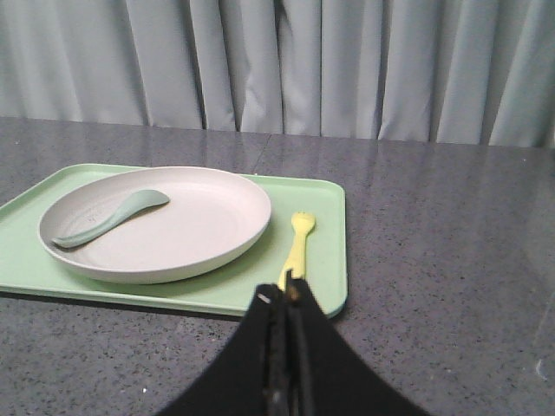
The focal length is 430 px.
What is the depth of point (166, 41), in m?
0.73
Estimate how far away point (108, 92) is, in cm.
79.7
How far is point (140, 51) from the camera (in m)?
0.74
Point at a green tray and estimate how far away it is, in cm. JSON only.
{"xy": [224, 290], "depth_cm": 36.2}
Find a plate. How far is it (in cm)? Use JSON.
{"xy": [217, 214], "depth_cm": 47.9}
